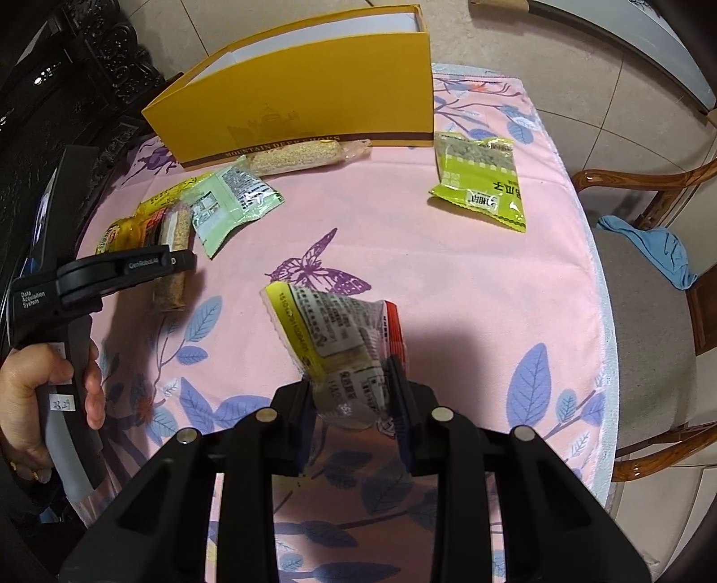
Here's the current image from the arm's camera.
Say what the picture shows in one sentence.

A two-fingered black gripper is holding a small wrapped packet over a table covered with a patterned pink cloth, with other packets and a yellow box nearby.

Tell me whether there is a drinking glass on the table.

No, there isn't one.

how far away is the spot at (573,240) from the camera in this shot

162 millimeters

Which one is farther, camera-wise: the spot at (361,440) or the stiff yellow box at pixel (314,113)?

the stiff yellow box at pixel (314,113)

How far is the spot at (365,438) from where the picture was taken?

142 millimeters

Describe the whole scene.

A black gripper holds a crinkly plastic packet above a table with a pink cloth patterned with blue leaves and purple butterflies. More small packets lie around a yellow box at the far side, and a hand grips a black handheld device on the left. A wooden chair with a blue cloth on its seat stands on the tiled floor to the right.

